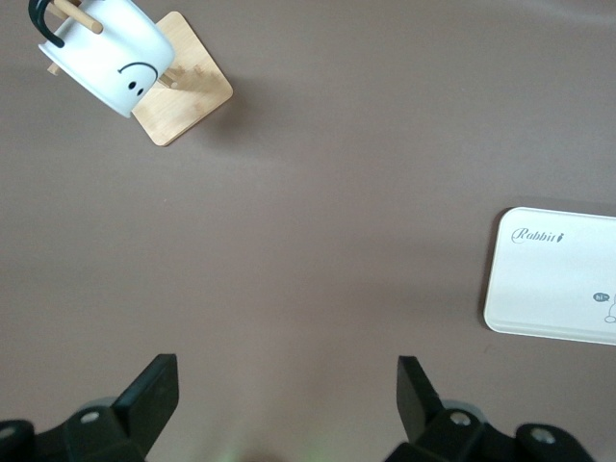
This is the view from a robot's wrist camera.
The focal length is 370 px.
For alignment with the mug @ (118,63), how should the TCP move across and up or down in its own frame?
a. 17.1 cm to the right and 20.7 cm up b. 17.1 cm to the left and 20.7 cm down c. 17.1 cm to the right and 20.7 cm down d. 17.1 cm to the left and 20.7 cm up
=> d
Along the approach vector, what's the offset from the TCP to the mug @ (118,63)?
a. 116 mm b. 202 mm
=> b
